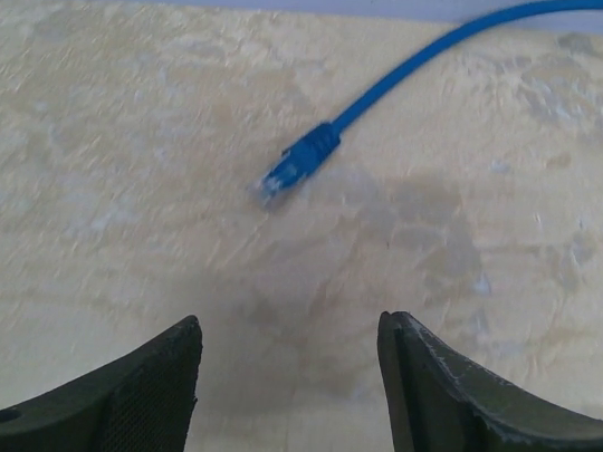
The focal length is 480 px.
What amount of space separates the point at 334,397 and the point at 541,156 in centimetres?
14.0

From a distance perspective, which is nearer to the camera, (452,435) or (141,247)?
(452,435)

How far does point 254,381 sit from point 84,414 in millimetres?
105

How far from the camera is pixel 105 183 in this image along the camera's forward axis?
0.606 feet

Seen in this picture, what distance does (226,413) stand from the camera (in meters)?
0.171

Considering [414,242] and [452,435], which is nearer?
[452,435]

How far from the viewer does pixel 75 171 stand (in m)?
0.184

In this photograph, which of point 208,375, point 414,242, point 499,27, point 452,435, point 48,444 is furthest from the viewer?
point 499,27

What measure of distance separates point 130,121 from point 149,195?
3.1 cm

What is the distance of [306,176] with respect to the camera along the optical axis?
0.191m

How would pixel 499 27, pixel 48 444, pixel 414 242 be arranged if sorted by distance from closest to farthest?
pixel 48 444, pixel 414 242, pixel 499 27

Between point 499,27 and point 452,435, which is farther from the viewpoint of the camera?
point 499,27

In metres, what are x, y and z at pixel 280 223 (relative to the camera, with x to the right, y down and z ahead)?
(-0.008, -0.001, 0.190)

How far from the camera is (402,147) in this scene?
204 millimetres

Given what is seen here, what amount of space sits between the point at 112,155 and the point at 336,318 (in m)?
0.106

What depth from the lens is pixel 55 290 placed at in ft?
0.568

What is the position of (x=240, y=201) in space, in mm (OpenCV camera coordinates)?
(-24, -9, 190)

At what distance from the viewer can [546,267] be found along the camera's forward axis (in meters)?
0.200

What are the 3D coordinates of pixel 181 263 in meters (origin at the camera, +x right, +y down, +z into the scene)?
(-0.045, 0.014, 0.181)

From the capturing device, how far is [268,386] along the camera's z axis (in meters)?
0.175

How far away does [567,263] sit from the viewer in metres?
0.202

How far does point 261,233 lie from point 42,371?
90mm

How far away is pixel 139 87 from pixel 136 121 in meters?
0.014
